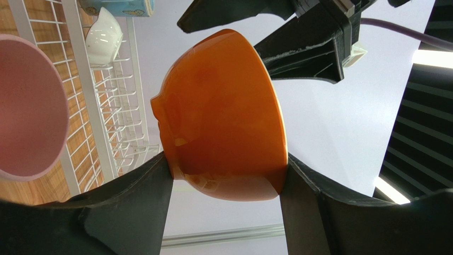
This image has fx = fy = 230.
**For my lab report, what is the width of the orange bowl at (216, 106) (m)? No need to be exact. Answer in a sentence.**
The orange bowl at (216, 106) is roughly 0.06 m across.

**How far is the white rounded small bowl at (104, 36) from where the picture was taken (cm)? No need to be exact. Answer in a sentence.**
From the lens, the white rounded small bowl at (104, 36) is about 35 cm away.

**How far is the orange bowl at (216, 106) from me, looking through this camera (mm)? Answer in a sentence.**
Along the camera's viewing axis, the orange bowl at (216, 106) is 110 mm out.

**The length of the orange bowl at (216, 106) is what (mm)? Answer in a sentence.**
From one end to the other, the orange bowl at (216, 106) is roughly 91 mm.

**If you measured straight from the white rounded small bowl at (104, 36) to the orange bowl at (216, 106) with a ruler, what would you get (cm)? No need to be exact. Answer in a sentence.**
In the real scene, the white rounded small bowl at (104, 36) and the orange bowl at (216, 106) are separated by 33 cm, point to point.

